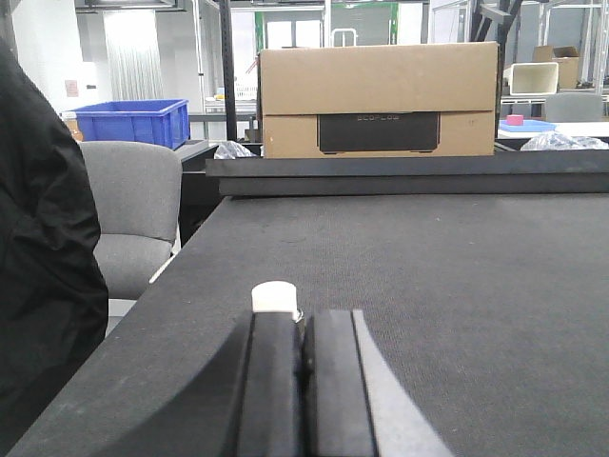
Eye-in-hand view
Q: What depth would a depth sensor at the camera report for the white cap near column 277, row 298 in cm? Roughly is fine. Just the number.
A: 33
Q: What depth would a depth sensor at the camera report for pixel column 343, row 218 in cm? Roughly is fine. Just the number.
A: 82
Q: What depth would a depth sensor at the camera report for pixel column 445, row 288 in cm? Roughly is fine. Just the number.
A: 54
Q: What depth would a depth sensor at the camera report for pixel column 551, row 166 in cm? Roughly is fine. Just the number.
A: 92
Q: What depth would a depth sensor at the camera report for pixel column 326, row 406 in cm? Roughly is fine. Just the number.
A: 8
Q: What depth would a depth sensor at the camera report for pixel column 426, row 197 in cm? Roughly is fine. Just the number.
A: 93
Q: Let me know the depth of pixel column 179, row 162. I need it in cm. Roughly is fine. Just the number.
A: 118
Q: what depth is pixel column 208, row 341 at
I need it in cm. Roughly is fine. Just the number.
A: 45
